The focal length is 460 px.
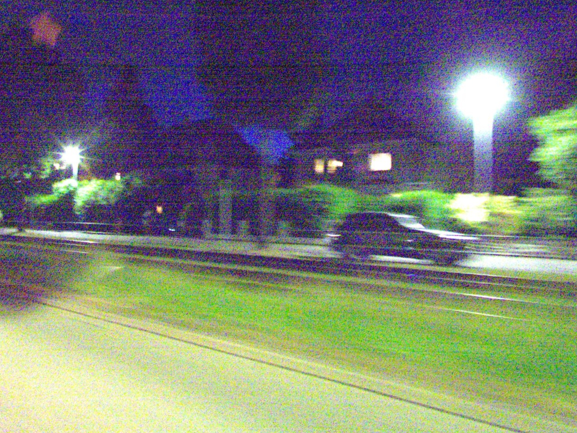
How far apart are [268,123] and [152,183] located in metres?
22.8

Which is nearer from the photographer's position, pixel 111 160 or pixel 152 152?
pixel 152 152

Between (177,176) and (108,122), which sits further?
(108,122)

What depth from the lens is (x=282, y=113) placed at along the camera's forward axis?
16.8m

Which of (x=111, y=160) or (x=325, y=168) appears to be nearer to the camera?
(x=325, y=168)

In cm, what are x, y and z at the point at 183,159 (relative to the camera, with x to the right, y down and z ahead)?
(-1024, -538, 4411)

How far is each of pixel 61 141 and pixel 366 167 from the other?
21.3 metres

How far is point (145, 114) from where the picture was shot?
5116 centimetres

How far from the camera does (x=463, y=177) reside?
36.0 meters

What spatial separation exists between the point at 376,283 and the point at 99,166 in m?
45.6

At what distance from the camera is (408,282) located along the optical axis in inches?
425

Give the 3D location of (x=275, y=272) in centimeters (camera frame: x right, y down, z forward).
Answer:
(-38, 141, 1218)

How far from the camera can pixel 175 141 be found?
47.8 metres

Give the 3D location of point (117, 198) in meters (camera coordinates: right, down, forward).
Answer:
(-12.82, -1.27, 33.32)

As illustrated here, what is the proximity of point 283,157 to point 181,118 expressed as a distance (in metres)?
20.2

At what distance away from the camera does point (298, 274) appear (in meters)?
11.9

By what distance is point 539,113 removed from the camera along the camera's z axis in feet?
70.1

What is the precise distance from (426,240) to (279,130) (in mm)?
7625

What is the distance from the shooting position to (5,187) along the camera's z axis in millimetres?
43625

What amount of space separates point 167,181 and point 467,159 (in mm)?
23663

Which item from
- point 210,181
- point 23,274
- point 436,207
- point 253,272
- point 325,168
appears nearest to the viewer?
point 23,274

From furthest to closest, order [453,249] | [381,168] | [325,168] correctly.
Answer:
[325,168] > [381,168] > [453,249]

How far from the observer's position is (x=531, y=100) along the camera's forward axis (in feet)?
72.3
